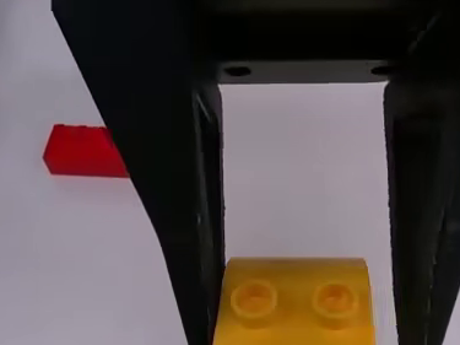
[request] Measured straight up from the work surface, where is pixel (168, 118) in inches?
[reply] 9 inches
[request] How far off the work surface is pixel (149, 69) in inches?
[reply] 9 inches
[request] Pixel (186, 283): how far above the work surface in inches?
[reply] 8 inches
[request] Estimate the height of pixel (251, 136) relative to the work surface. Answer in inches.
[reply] 0 inches
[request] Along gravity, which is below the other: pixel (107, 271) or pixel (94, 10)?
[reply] pixel (107, 271)
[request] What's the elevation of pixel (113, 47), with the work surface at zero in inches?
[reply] 9 inches
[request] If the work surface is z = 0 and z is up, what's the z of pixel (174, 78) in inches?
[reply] 9 inches
